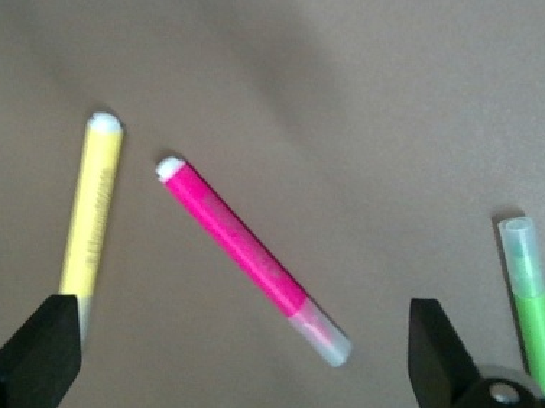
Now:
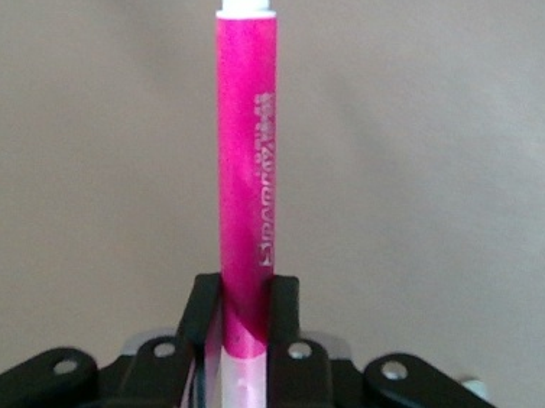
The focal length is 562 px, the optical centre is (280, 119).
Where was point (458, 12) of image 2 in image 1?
out of view
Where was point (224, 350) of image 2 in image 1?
moved
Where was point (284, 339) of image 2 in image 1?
on the gripper
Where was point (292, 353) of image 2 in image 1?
on the gripper
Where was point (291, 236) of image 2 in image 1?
out of view
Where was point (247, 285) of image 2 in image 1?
moved
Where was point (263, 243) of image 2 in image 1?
moved
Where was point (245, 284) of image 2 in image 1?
moved
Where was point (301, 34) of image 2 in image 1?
out of view
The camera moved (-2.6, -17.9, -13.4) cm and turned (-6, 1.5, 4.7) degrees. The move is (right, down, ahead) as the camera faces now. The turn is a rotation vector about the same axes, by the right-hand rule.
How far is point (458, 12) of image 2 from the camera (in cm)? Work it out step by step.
Match in image 1: out of view, so can't triangulate
Estimated depth ≈ 32.0 cm
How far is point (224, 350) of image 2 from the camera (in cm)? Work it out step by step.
Match in image 1: it moved, so can't triangulate
Estimated depth ≈ 15.4 cm
